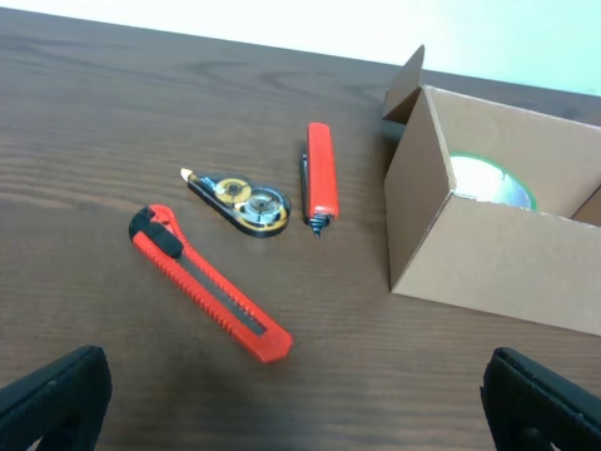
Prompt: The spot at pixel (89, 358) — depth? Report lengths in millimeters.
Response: Relative to the camera, the spot at pixel (89, 358) sits at a depth of 88 millimeters.

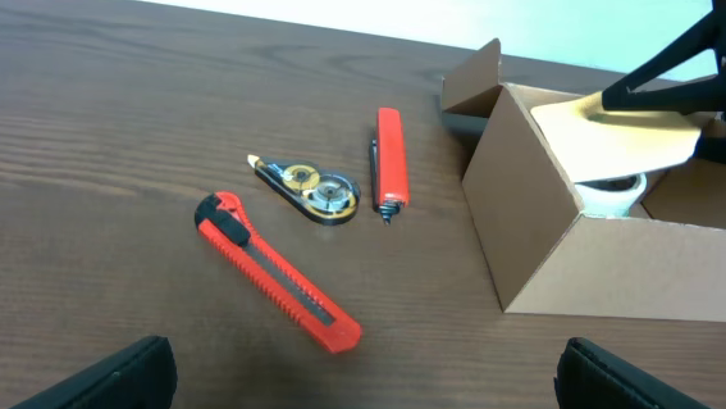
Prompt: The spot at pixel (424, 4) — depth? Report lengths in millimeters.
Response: Relative to the camera, the spot at pixel (424, 4) sits at a depth of 568 millimeters.

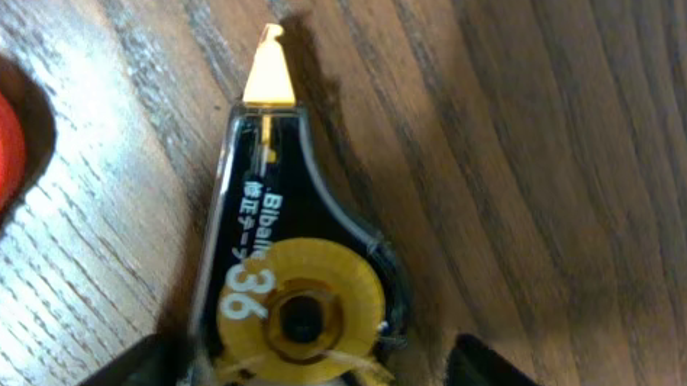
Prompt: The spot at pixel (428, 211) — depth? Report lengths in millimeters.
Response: Relative to the camera, the spot at pixel (428, 211) sits at a depth of 93 millimeters.

